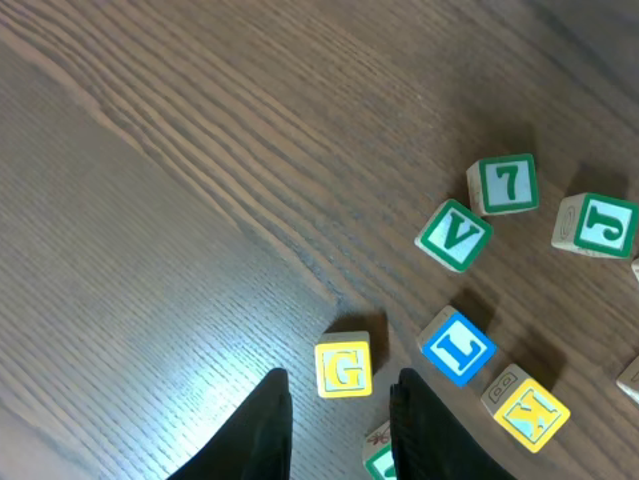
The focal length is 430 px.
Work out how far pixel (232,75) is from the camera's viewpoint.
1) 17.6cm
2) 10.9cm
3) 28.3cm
3) 28.3cm
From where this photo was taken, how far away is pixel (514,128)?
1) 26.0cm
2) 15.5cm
1) 26.0cm
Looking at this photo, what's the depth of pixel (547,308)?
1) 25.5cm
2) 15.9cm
1) 25.5cm
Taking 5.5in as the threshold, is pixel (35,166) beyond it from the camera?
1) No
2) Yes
2) Yes
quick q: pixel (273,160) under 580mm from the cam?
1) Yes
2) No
1) Yes
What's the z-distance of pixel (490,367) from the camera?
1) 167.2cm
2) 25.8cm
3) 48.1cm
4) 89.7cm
2) 25.8cm
